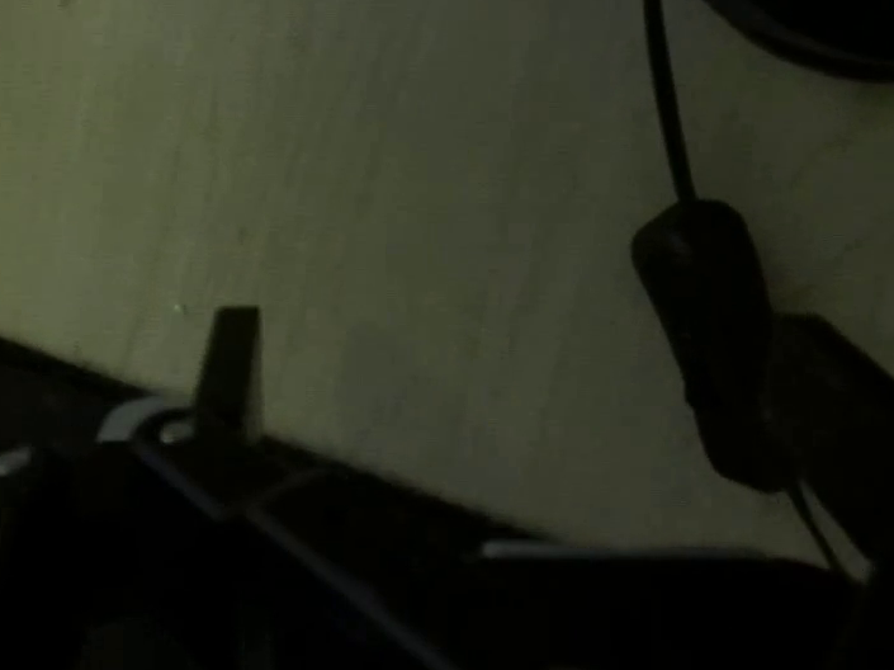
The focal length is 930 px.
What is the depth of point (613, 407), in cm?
20.0
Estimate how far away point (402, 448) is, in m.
0.204
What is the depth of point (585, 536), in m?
0.206
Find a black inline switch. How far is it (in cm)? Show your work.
Position in the image: (698, 267)
Opposite edges: (675, 204), (783, 489)
Span in pixels = √((783 - 675)² + (489 - 204)²) = 305 px
Real span ≈ 6.5 cm
Distance = focal length × real span / span in pixels = 930 × 6.5 / 305 = 19.8 cm
